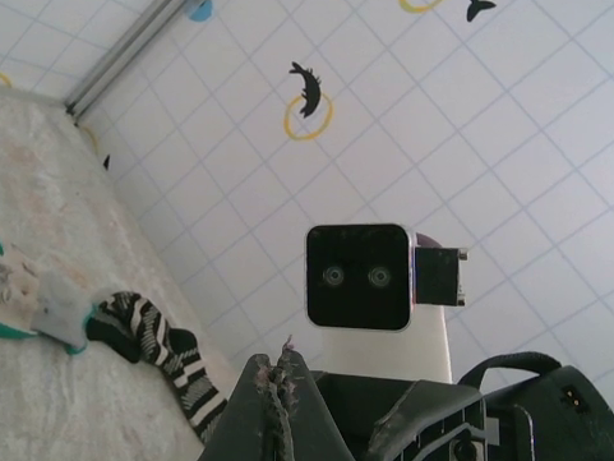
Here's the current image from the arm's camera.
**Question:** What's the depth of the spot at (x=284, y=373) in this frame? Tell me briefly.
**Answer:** The range from the camera to the spot at (x=284, y=373) is 8.4 cm.

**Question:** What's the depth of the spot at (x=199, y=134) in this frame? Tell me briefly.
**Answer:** The range from the camera to the spot at (x=199, y=134) is 79.6 cm.

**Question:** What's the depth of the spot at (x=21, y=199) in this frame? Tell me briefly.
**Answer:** The range from the camera to the spot at (x=21, y=199) is 56.5 cm.

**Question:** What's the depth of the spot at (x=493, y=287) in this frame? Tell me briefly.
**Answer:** The range from the camera to the spot at (x=493, y=287) is 68.9 cm.

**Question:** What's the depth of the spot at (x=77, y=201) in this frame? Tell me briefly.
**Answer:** The range from the camera to the spot at (x=77, y=201) is 65.2 cm.

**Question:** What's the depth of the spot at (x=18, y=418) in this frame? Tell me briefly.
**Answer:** The range from the camera to the spot at (x=18, y=418) is 40.3 cm.

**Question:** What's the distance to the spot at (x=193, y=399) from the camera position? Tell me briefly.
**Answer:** The spot at (x=193, y=399) lies at roughly 58.7 cm from the camera.

